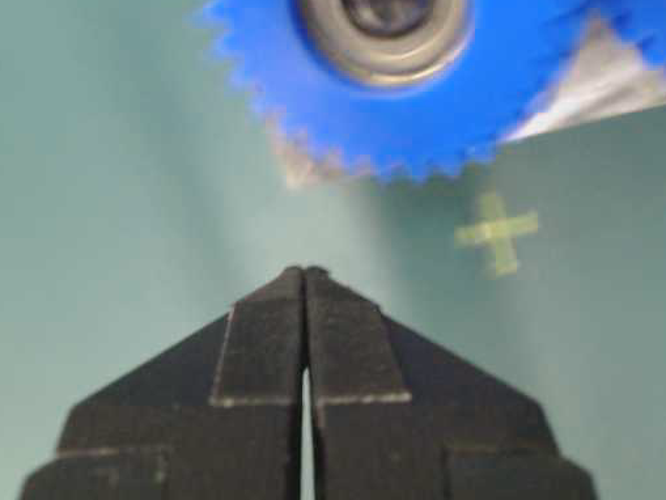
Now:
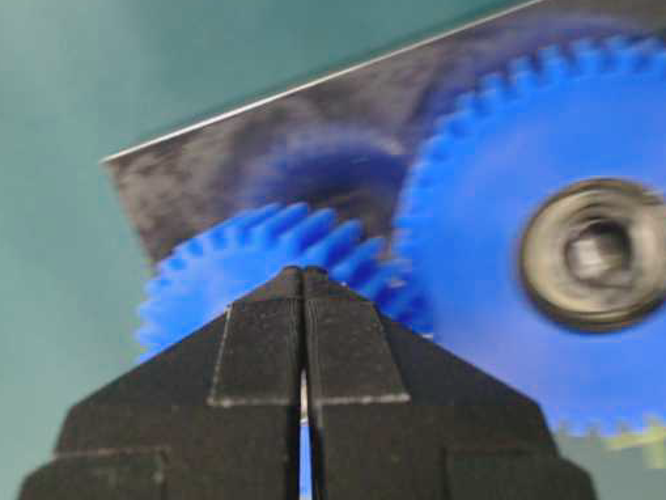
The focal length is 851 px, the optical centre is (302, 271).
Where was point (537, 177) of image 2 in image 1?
out of view
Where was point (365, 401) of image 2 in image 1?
on the gripper
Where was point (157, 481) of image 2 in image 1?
on the gripper
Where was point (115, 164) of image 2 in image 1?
out of view
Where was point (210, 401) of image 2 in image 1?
on the gripper
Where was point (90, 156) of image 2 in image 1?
out of view
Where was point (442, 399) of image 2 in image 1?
on the gripper
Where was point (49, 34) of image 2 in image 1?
out of view
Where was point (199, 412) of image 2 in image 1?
on the gripper
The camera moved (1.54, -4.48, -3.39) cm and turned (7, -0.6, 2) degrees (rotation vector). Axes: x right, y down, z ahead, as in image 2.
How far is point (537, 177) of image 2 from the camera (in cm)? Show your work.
Match in image 1: out of view, so can't triangulate
Depth ≈ 15.9 cm
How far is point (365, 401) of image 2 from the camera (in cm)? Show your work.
Match in image 1: it moves with the camera, so can't triangulate
Depth ≈ 9.6 cm
